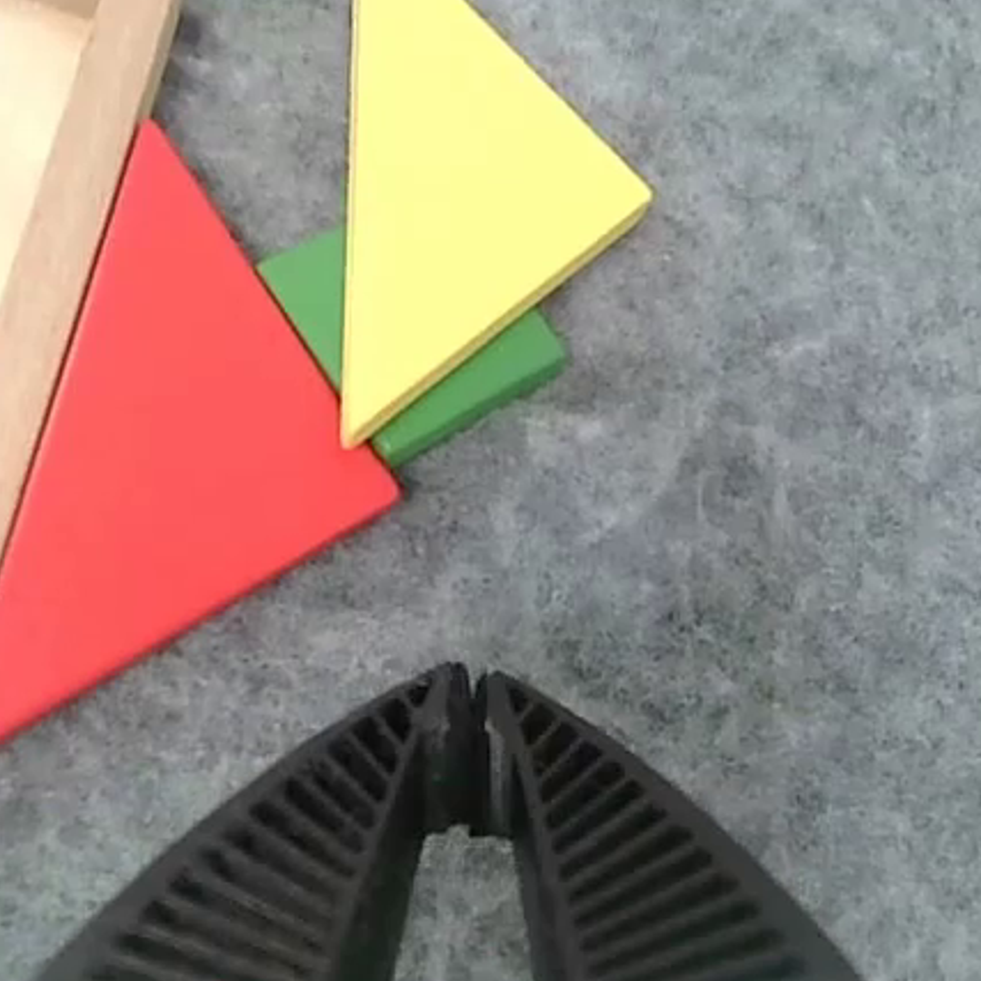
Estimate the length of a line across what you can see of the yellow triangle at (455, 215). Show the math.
Actual size ≈ 4.9 cm
Opposite edges: (348, 213), (635, 221)
Size in pixels = √((635 − 348)² + (221 − 213)²) = 287 px
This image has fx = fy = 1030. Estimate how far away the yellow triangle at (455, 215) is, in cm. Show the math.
Depth = focal length × actual size / size in pixels = 1030 × 4.9 / 287 = 17.6 cm
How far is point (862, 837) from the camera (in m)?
0.172
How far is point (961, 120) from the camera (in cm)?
21.8
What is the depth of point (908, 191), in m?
0.209
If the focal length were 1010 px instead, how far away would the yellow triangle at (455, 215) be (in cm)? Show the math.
Depth = focal length × actual size / size in pixels = 1010 × 4.9 / 287 = 17.2 cm
